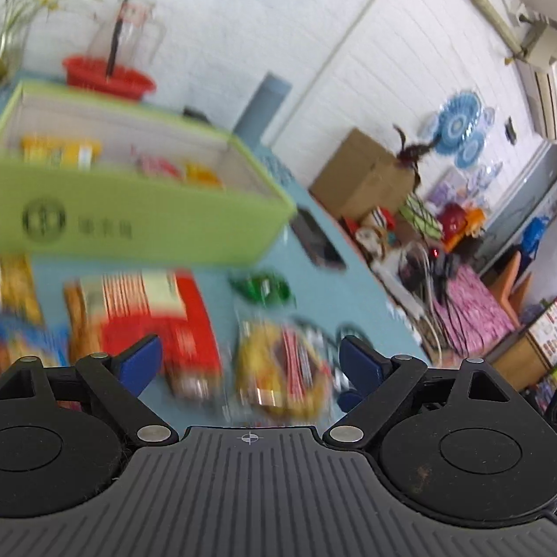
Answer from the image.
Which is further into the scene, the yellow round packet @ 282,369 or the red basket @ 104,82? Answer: red basket
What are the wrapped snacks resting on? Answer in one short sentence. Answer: They are resting on a blue table.
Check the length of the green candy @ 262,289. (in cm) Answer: 5.4
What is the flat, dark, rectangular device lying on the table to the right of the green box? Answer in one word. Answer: Phone
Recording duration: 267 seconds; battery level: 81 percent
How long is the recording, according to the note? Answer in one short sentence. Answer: The recording is 267 seconds long.
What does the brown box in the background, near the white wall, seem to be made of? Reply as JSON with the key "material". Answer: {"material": "cardboard"}
